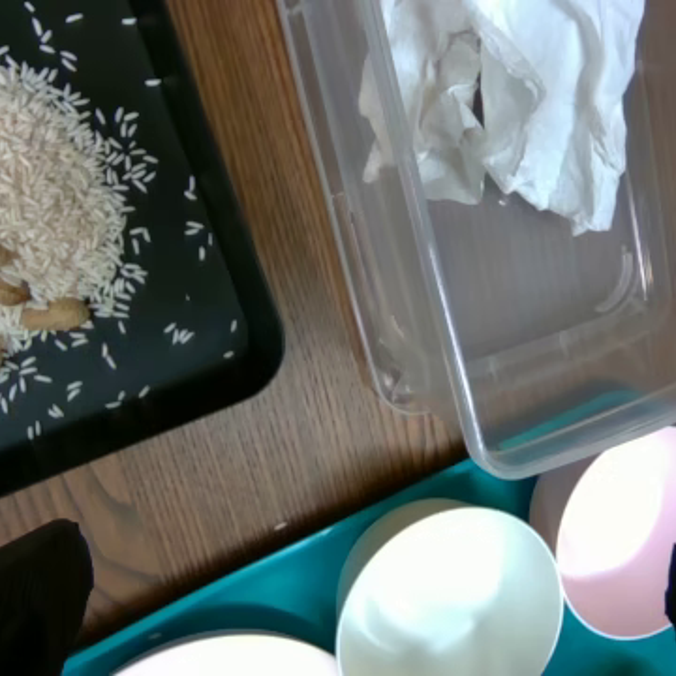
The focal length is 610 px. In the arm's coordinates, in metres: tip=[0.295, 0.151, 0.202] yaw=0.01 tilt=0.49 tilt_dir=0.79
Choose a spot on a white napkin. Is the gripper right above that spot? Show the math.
White napkin: at (553, 64)
Going straight down, the gripper lands at: (224, 360)
Error right in the picture ≈ 0.125 m
Error up in the picture ≈ 0.128 m
Picture right, in the arm's axes = (cos(yaw), sin(yaw)) = (cos(0.01), sin(0.01)) = (1.000, 0.010)
Picture up, in the arm's axes = (-sin(yaw), cos(yaw)) = (-0.010, 1.000)
Move = error right * picture right + error up * picture up = 0.125 * (1.000, 0.010) + 0.128 * (-0.010, 1.000) = (0.124, 0.129) m
Goal = tip + move = (0.295, 0.151) + (0.124, 0.129) = (0.419, 0.280) m
Length of the move = sqrt(0.124^2 + 0.129^2) = 0.179 m
Lined up (within 0.02 m)? 0.179 >= 0.02, so no
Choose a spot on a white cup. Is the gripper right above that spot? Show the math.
White cup: at (447, 592)
Going straight down, the gripper lands at: (224, 360)
Error right in the picture ≈ 0.118 m
Error up in the picture ≈ -0.136 m
Picture right, in the arm's axes = (cos(yaw), sin(yaw)) = (cos(0.01), sin(0.01)) = (1.000, 0.010)
Picture up, in the arm's axes = (-sin(yaw), cos(yaw)) = (-0.010, 1.000)
Move = error right * picture right + error up * picture up = 0.118 * (1.000, 0.010) + (-0.136) * (-0.010, 1.000) = (0.119, -0.135) m
Goal = tip + move = (0.295, 0.151) + (0.119, -0.135) = (0.414, 0.016) m
Length of the move = sqrt(0.119^2 + (-0.135)^2) = 0.180 m
Lined up (within 0.02 m)? 0.180 >= 0.02, so no
